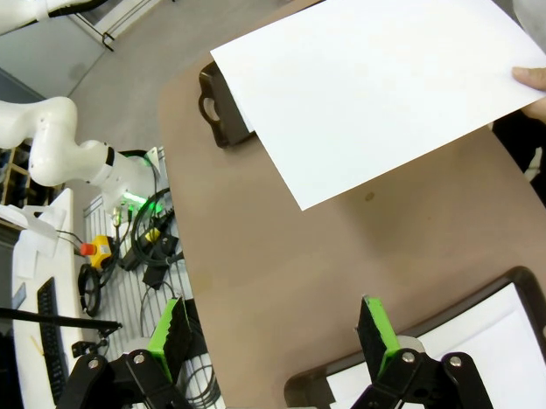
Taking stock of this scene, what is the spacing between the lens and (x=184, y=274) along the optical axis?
753 mm

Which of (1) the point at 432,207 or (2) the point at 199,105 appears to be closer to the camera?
(1) the point at 432,207

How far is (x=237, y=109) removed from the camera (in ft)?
2.168

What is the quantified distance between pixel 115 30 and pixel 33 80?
134.4 centimetres

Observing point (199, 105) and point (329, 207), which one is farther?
point (199, 105)

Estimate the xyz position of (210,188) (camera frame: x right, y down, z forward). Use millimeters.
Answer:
(-125, -33, 624)

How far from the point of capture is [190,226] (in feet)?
2.010

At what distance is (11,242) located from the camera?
2.178 m

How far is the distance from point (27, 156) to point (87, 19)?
1.901m

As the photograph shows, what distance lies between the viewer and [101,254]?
0.844 m

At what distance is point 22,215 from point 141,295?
455 millimetres

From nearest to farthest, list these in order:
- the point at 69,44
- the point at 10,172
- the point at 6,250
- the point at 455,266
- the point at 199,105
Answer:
1. the point at 455,266
2. the point at 199,105
3. the point at 6,250
4. the point at 10,172
5. the point at 69,44

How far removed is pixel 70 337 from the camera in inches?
30.86

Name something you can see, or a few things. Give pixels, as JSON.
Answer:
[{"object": "sheet", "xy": [376, 79]}]

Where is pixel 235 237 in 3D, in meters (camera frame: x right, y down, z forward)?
(-0.066, 0.058, 0.560)

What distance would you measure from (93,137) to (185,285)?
8.595ft

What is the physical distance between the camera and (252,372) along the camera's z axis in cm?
46.0

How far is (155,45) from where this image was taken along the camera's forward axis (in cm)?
275.4
